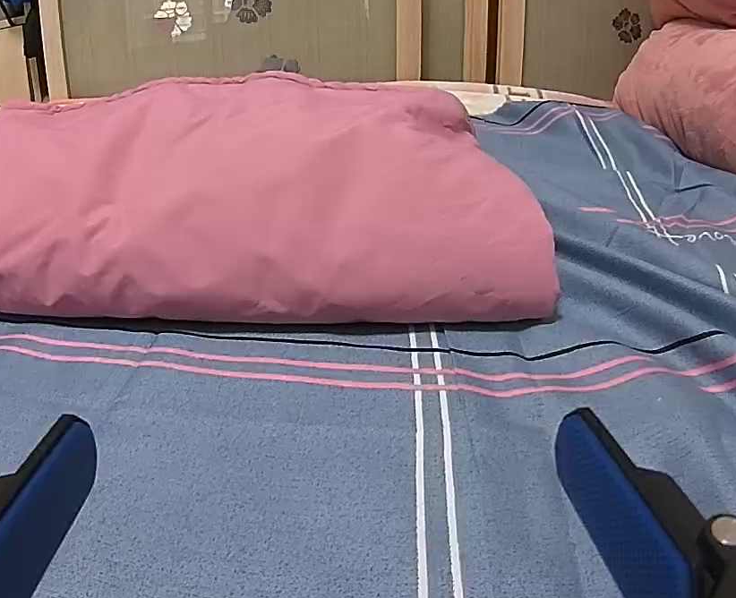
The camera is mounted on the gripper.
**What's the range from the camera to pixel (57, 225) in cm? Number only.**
32.9

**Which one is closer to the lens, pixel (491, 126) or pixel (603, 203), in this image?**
pixel (603, 203)

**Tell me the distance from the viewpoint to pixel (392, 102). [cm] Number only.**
44.8

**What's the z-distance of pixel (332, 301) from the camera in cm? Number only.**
33.8

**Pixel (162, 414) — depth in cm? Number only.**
27.7

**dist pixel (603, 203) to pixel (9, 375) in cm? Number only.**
54.9

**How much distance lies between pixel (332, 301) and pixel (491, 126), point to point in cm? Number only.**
54.0

